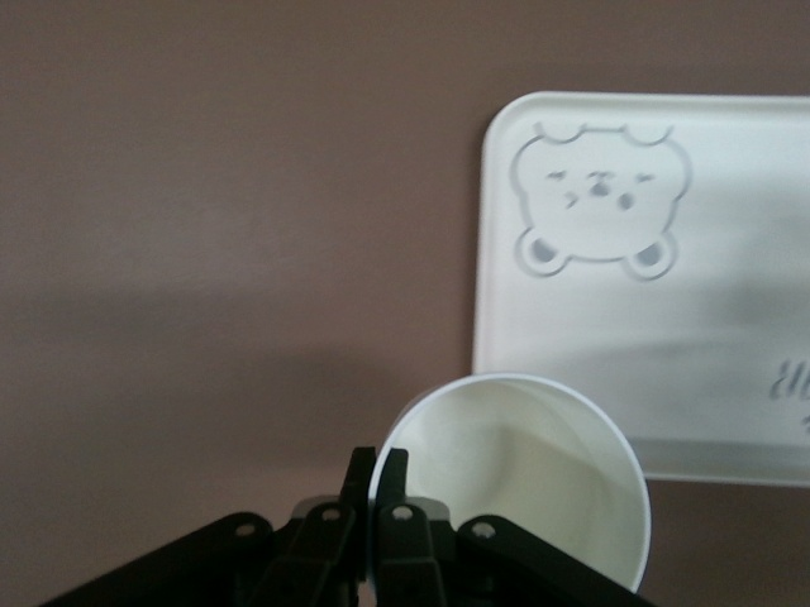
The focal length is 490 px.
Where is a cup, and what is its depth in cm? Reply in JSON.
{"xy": [513, 445], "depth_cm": 19.7}
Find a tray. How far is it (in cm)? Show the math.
Position in the image: (646, 243)
Edge pixels: (640, 461), (648, 95)
Apparent size = sqrt((648 - 640)^2 + (461 - 95)^2) = 366 px
Real size: about 21.5 cm
Distance from the camera = focal length * real size / apparent size = 490 * 21.5 / 366 = 28.8 cm
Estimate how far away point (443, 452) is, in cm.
20.3
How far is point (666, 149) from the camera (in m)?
0.284
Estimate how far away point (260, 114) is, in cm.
29.7
